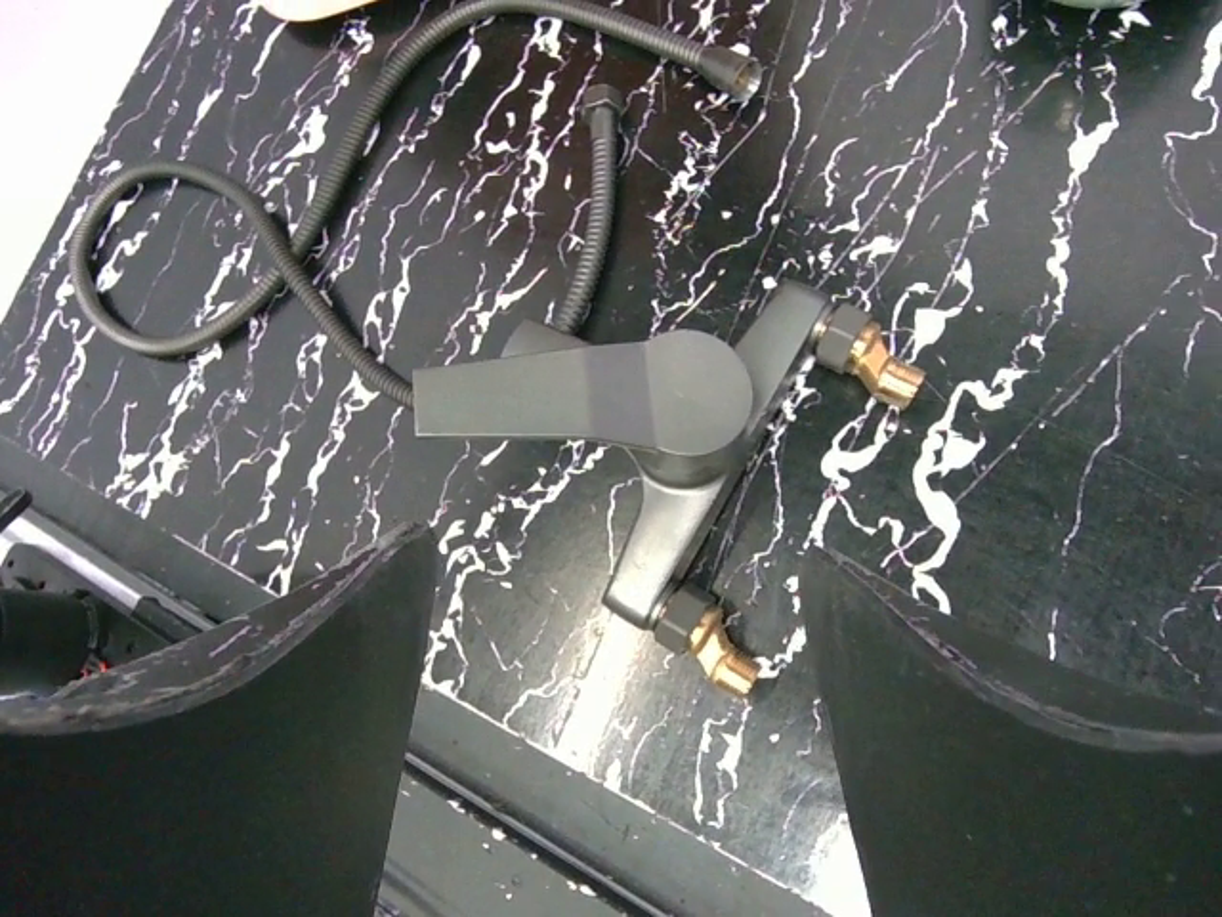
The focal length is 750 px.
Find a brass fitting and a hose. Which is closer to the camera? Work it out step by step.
Brass fitting: pixel (732, 669), depth ~ 32.0 cm
Hose: pixel (732, 71), depth ~ 40.3 cm
Comparison: 32.0 < 40.3
Closer: brass fitting
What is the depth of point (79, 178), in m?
0.619
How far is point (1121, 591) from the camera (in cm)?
29.4
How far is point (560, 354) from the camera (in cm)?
27.2
